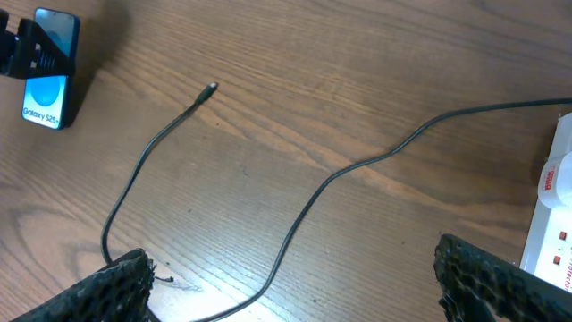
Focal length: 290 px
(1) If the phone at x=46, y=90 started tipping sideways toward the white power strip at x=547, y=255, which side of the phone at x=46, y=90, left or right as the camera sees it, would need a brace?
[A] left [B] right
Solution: B
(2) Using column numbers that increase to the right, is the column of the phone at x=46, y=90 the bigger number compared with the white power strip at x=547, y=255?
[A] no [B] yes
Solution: A
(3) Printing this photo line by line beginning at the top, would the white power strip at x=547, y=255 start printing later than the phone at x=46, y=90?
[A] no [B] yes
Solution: B
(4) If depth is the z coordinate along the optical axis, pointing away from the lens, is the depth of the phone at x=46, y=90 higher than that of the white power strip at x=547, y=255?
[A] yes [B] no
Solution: A
